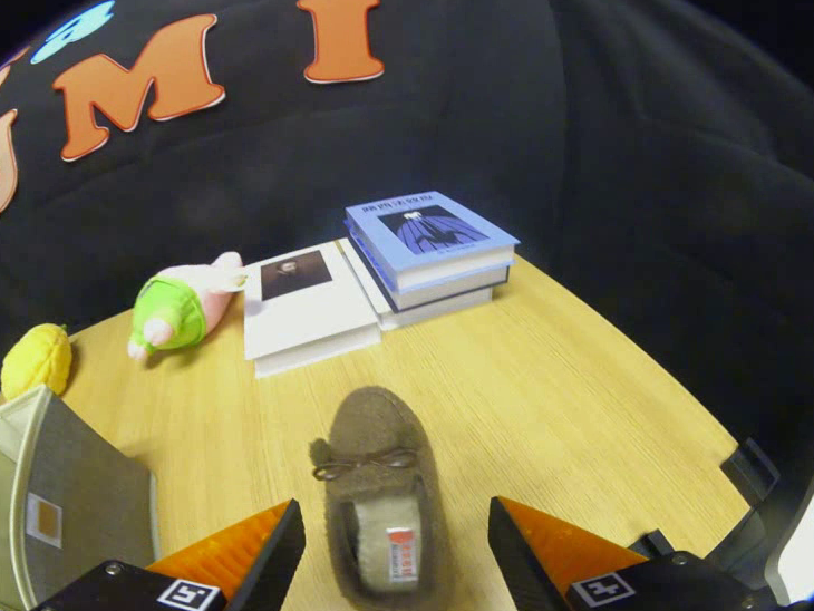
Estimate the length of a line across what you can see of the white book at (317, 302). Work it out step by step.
Physical size ≈ 16.0 cm
Endpoints: (244, 324), (361, 290)
Size in the image = √((361 − 244)² + (324 − 290)²) = 122 px
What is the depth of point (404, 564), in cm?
20.0
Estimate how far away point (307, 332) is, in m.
0.41
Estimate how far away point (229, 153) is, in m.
0.55
